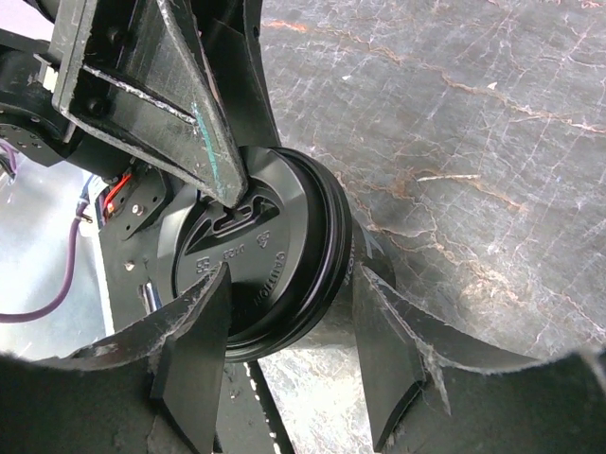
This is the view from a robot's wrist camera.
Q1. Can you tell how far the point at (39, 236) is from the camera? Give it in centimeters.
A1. The point at (39, 236) sits about 51.4 centimeters away.

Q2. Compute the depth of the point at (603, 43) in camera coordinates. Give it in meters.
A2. I'd say 0.206 meters.

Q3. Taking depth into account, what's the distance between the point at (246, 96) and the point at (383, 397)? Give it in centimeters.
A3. Around 15.5 centimeters.

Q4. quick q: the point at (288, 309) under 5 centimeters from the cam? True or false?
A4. false

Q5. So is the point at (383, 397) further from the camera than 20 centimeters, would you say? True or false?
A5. false

